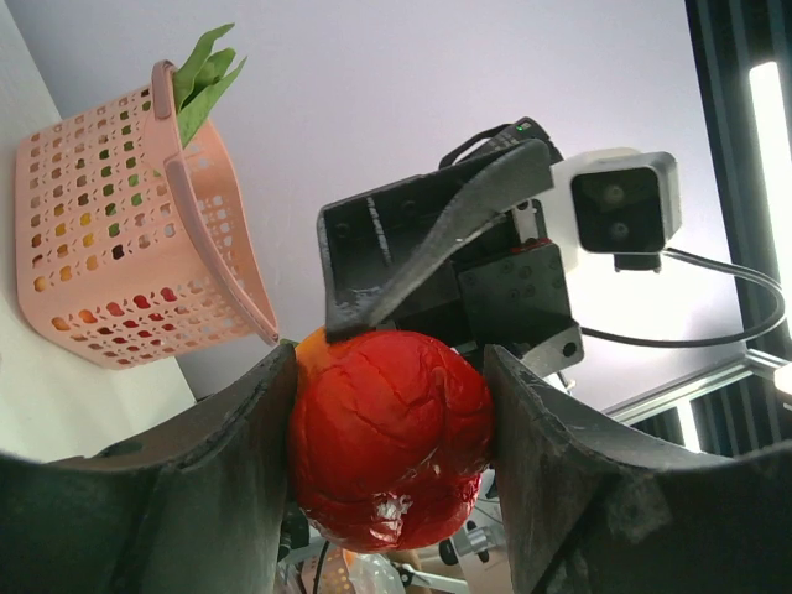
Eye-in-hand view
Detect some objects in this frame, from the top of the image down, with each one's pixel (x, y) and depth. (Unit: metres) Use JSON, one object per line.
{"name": "green leafy vegetable", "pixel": [185, 78], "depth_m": 0.473}
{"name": "green leafy vegetable", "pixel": [196, 111], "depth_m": 0.490}
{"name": "pink plastic basket", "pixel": [134, 248], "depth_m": 0.388}

